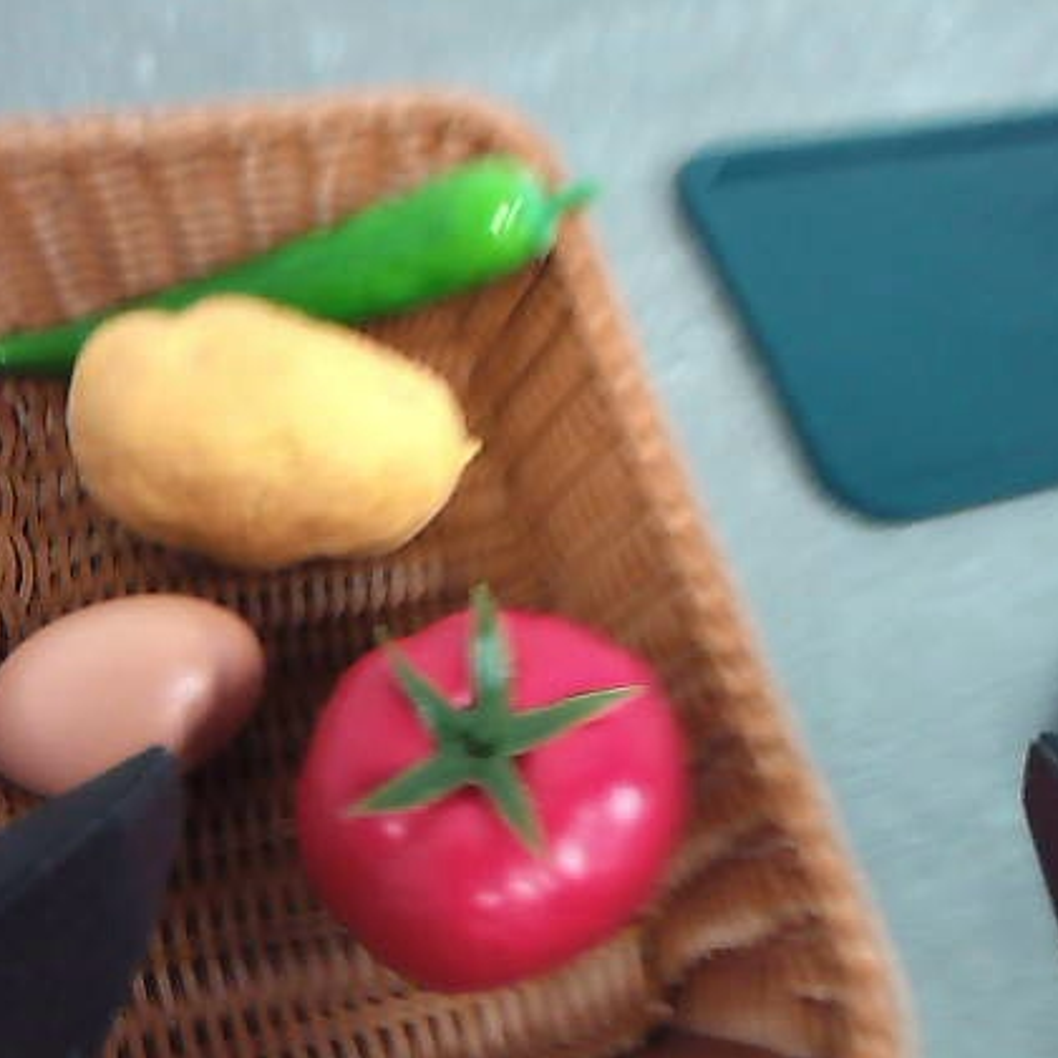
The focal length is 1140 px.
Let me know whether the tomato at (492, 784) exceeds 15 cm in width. No
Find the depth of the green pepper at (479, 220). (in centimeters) 30.2
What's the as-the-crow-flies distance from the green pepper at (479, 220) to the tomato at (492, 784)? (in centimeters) 15.3
